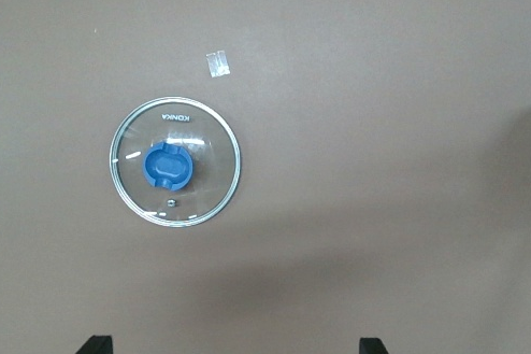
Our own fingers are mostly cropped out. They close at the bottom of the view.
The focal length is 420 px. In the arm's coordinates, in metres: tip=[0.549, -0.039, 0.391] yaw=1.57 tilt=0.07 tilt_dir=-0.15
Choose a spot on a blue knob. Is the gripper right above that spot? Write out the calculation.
Blue knob: pixel (169, 166)
Spot straight below the gripper: (260, 186)
Offset right in the picture ~ -0.109 m
Offset up in the picture ~ 0.034 m
Picture right, in the arm's axes = (cos(yaw), sin(yaw)) = (cos(1.57), sin(1.57)) = (0.001, 1.000)
Picture up, in the arm's axes = (-sin(yaw), cos(yaw)) = (-1.000, 0.001)
Move = offset right * picture right + offset up * picture up = -0.109 * (0.001, 1.000) + 0.034 * (-1.000, 0.001) = (-0.034, -0.109) m
Goal = tip + move = (0.549, -0.039) + (-0.034, -0.109) = (0.515, -0.148) m
Length of the move = sqrt((-0.034)**2 + (-0.109)**2) = 0.114 m
Lined up (within 0.02 m)? 0.114 >= 0.02, so no
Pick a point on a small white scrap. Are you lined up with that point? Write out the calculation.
Small white scrap: pixel (216, 59)
Spot straight below the gripper: (260, 186)
Offset right in the picture ~ -0.053 m
Offset up in the picture ~ 0.166 m
Picture right, in the arm's axes = (cos(yaw), sin(yaw)) = (cos(1.57), sin(1.57)) = (0.001, 1.000)
Picture up, in the arm's axes = (-sin(yaw), cos(yaw)) = (-1.000, 0.001)
Move = offset right * picture right + offset up * picture up = -0.053 * (0.001, 1.000) + 0.166 * (-1.000, 0.001) = (-0.166, -0.053) m
Goal = tip + move = (0.549, -0.039) + (-0.166, -0.053) = (0.383, -0.092) m
Length of the move = sqrt((-0.166)**2 + (-0.053)**2) = 0.174 m
Lined up (within 0.02 m)? 0.174 >= 0.02, so no
